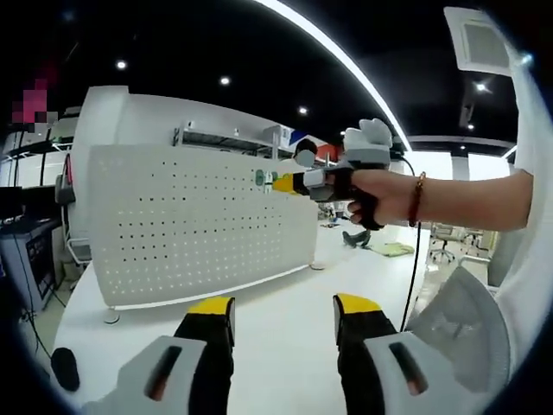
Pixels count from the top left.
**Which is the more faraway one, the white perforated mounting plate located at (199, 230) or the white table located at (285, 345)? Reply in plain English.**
It would be the white perforated mounting plate.

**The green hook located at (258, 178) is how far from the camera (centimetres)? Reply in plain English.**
I'd say 50.1 cm.

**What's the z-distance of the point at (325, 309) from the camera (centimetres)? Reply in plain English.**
39.9 cm.

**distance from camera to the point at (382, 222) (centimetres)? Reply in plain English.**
The point at (382, 222) sits about 21.5 cm away.

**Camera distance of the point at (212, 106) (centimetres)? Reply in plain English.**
Close to 265.1 cm.

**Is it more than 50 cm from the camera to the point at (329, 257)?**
yes

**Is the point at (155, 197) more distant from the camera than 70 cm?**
no

